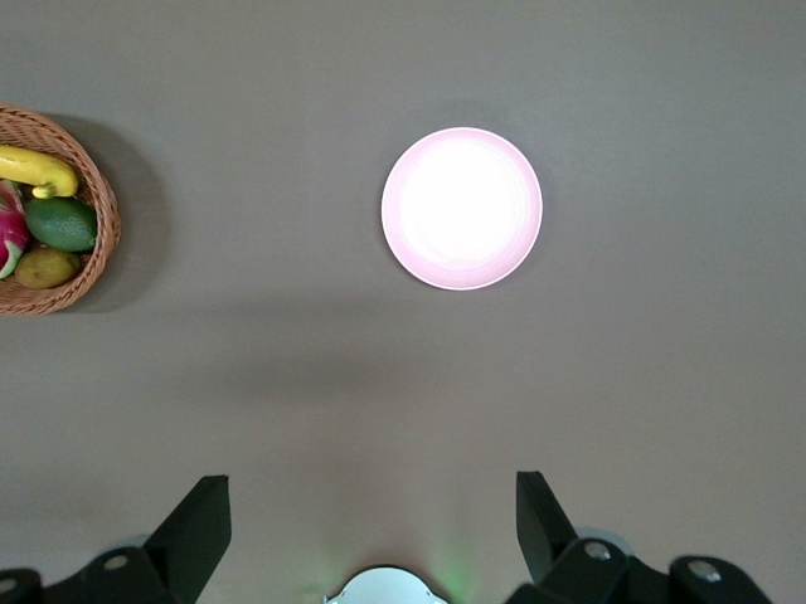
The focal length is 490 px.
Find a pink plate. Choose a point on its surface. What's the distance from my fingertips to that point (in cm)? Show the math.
Where the fingertips would meet: at (373, 481), depth ~ 16.4 cm
Pink plate: at (464, 206), depth ~ 61.9 cm
Ahead = object depth - fingertip depth = 61.9 - 16.4 = 45.5 cm
Right of the fingertips ~ 8.4 cm
Down from the fingertips ~ -18.3 cm
Distance = sqrt(ahead**2 + right**2 + down**2) = sqrt(45.5**2 + 8.4**2 + (-18.3)**2) = 49.8 cm
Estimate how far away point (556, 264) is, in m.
0.637
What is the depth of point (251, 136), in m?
0.612
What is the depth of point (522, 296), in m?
0.645
